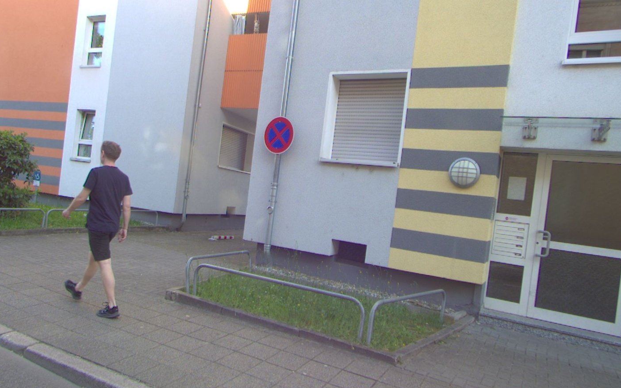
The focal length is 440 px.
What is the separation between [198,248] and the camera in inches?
377

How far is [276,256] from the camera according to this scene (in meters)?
7.37

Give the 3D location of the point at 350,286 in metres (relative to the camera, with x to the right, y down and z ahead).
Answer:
(0.61, 1.36, 6.71)

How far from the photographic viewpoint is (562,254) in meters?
5.88

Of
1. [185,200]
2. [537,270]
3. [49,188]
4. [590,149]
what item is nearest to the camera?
[590,149]

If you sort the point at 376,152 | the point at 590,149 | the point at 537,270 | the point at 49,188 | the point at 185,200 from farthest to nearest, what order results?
1. the point at 49,188
2. the point at 185,200
3. the point at 376,152
4. the point at 537,270
5. the point at 590,149

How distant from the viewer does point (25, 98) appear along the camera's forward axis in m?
14.1

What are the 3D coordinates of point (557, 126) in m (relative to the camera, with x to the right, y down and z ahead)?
(3.04, -0.79, 5.63)

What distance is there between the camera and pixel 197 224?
12999mm

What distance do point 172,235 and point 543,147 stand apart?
884 cm

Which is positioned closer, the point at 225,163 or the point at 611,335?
the point at 611,335

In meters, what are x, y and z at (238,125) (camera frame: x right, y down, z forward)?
(-2.38, -2.14, 14.21)

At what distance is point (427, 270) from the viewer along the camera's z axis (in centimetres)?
614

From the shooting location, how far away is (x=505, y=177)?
245 inches

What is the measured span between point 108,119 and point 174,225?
3.75 metres

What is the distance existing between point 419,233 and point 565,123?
2.19 metres

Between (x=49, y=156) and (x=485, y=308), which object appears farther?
(x=49, y=156)

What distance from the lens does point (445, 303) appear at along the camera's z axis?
20.1ft

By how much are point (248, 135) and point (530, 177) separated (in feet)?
35.4

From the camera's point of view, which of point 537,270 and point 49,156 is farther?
point 49,156

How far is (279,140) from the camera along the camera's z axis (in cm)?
713

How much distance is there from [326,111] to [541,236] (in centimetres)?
348

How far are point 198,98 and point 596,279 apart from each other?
32.1 ft
